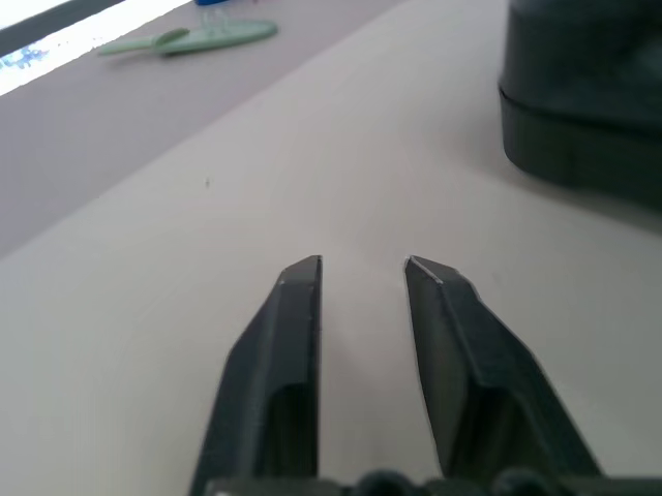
Which is nearer to us in this shot, pixel 482,311 or pixel 295,73?
Answer:
pixel 482,311
Estimate how far from the lens pixel 201,35 is. Use cm. A rough figure will do. Just the number.
Answer:
35
how far away is pixel 134,60 from pixel 201,35
Use cm. A rough figure will do. Just the number.
Answer:
7
If I'm looking through this camera, how far away is pixel 252,100 (cm)? A rough figure will do. Just the number.
Answer:
23
how far away is pixel 134,60 from the camera in this shot
Use cm. A rough figure will do. Just the number.
Answer:
37
Report the depth value at pixel 477,303. Use cm. A rough figure will do. Just the number.
Answer:
7
Quick one: depth of pixel 268,105 (cm)? A rough figure will do. Just the number.
Answer:
22
How far is pixel 295,73 to pixel 482,311 (cm)? A rough figure will do. Just the number.
Answer:
22
